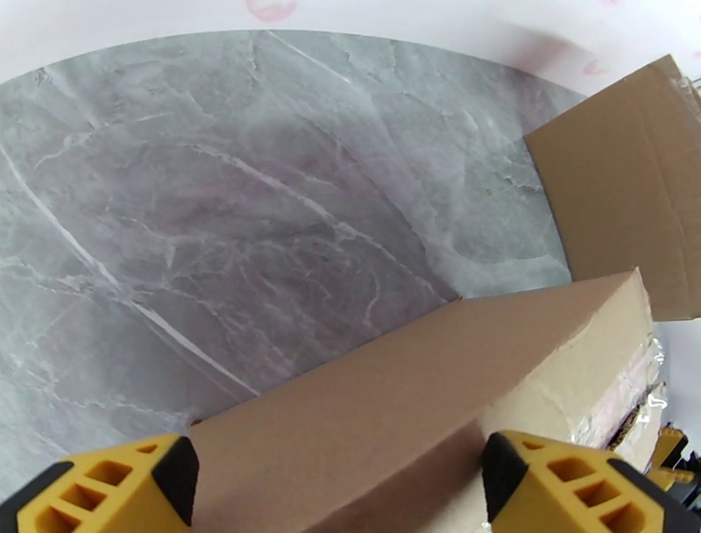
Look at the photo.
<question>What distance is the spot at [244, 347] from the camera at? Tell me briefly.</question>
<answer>Roughly 22.8 centimetres.</answer>
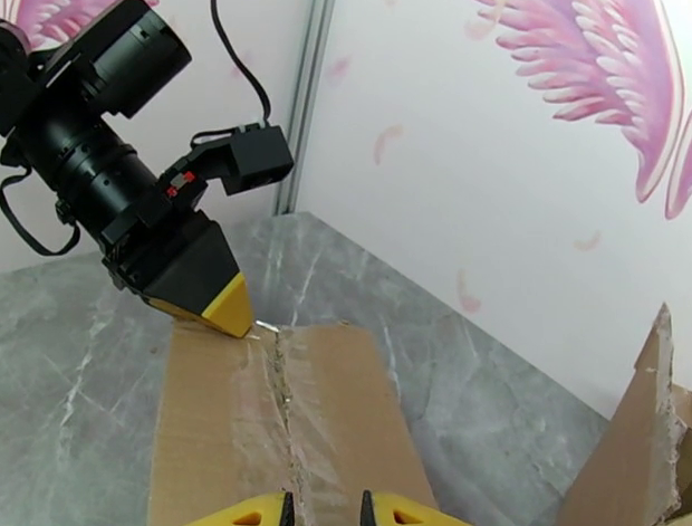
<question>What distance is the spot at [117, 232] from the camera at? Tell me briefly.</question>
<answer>Roughly 22.3 centimetres.</answer>
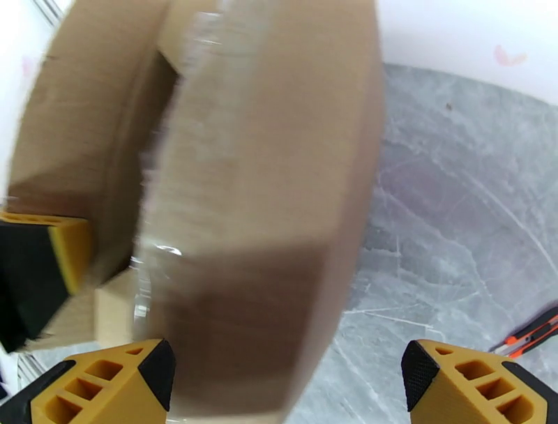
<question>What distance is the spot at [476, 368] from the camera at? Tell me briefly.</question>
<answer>Roughly 6.5 centimetres.</answer>
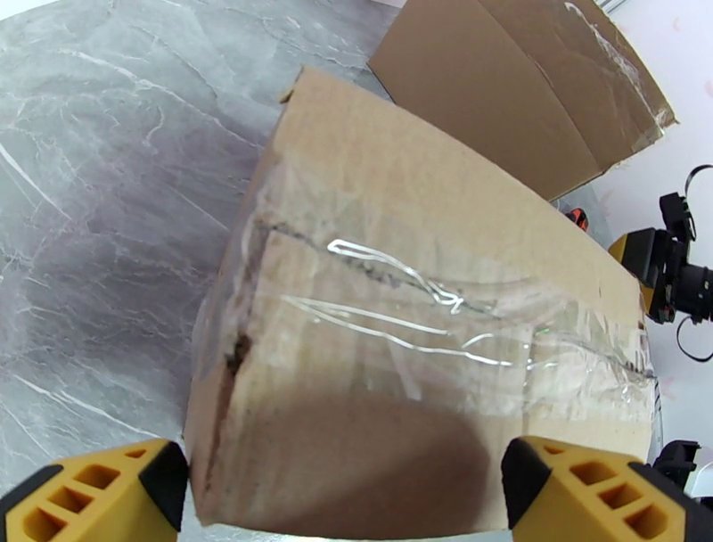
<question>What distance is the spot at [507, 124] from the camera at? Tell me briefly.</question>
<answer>Roughly 27.1 centimetres.</answer>
